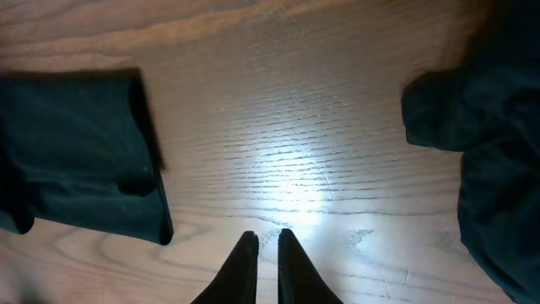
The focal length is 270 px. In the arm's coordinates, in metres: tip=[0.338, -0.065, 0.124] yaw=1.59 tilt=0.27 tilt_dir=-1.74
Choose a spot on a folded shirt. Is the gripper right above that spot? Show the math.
Folded shirt: pixel (76, 152)
Where the gripper would land: (314, 133)
Gap right in the picture ~ -0.248 m
Gap up in the picture ~ -0.042 m
Picture right, in the arm's axes = (cos(yaw), sin(yaw)) = (cos(1.59), sin(1.59)) = (-0.019, 1.000)
Picture up, in the arm's axes = (-sin(yaw), cos(yaw)) = (-1.000, -0.019)
Move = gap right * picture right + gap up * picture up = -0.248 * (-0.019, 1.000) + (-0.042) * (-1.000, -0.019) = (0.047, -0.247) m
Target = tip + move = (0.338, -0.065) + (0.047, -0.247) = (0.385, -0.312) m
Length of the move = sqrt(0.047**2 + (-0.247)**2) = 0.251 m
Lined up (within 0.02 m)? 0.251 >= 0.02, so no
